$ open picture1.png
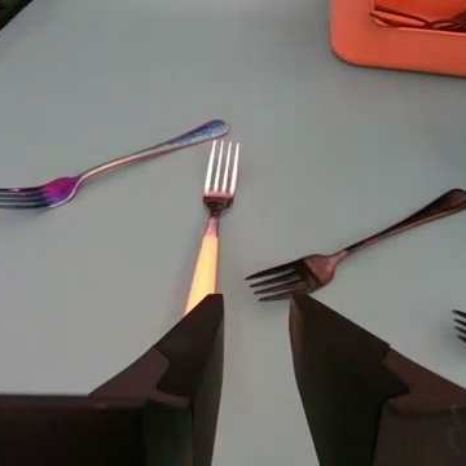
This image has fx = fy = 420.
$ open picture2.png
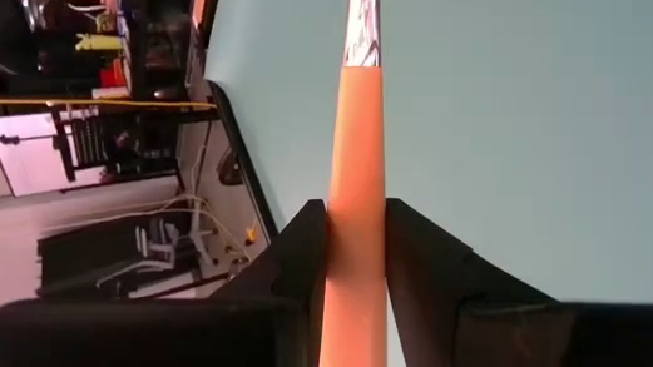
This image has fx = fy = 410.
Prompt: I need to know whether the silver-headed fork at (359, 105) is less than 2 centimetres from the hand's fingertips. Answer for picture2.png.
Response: no

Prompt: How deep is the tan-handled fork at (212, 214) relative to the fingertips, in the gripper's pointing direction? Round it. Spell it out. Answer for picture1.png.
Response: twenty centimetres

